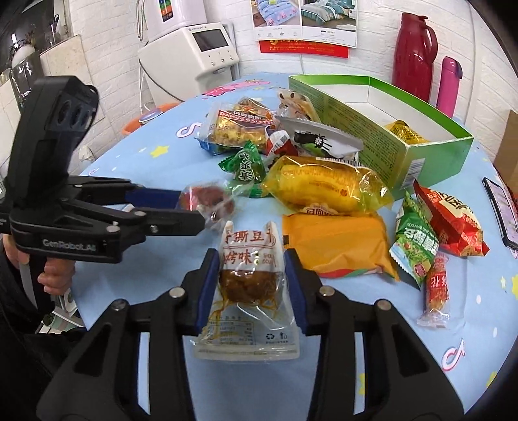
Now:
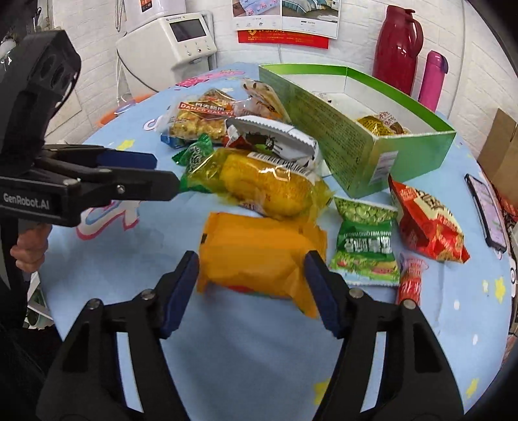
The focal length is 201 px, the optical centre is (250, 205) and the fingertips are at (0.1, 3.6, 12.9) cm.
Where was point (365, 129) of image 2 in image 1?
[398, 138]
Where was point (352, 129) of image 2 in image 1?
[386, 137]
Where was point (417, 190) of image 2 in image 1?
[440, 194]
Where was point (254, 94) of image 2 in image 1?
[290, 104]
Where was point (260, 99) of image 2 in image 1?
[297, 109]
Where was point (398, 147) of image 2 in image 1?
[425, 154]
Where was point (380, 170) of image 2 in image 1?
[410, 176]
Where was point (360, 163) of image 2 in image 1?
[394, 169]
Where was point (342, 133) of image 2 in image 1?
[377, 142]
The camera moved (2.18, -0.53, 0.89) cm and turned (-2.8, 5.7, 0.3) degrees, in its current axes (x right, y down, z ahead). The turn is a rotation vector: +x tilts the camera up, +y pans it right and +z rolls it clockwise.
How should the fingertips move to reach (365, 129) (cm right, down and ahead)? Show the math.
Match in image 1: (398, 138)
Lens distortion: too large to triangulate
Depth ~ 12.0 cm
Right of the camera ~ 8.3 cm
Down from the camera ~ -5.5 cm
From the fingertips = (right, down, depth) - fingertips = (8.3, -5.5, 12.0) - (0.1, 3.6, 12.9) = (8.2, -9.1, -0.9) cm
Between the fingers? no
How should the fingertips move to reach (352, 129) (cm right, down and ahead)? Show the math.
Match in image 1: (386, 137)
Lens distortion: too large to triangulate
Depth ~ 13.2 cm
Right of the camera ~ 7.9 cm
Down from the camera ~ -5.9 cm
From the fingertips = (right, down, depth) - fingertips = (7.9, -5.9, 13.2) - (0.1, 3.6, 12.9) = (7.8, -9.5, 0.3) cm
Between the fingers? no
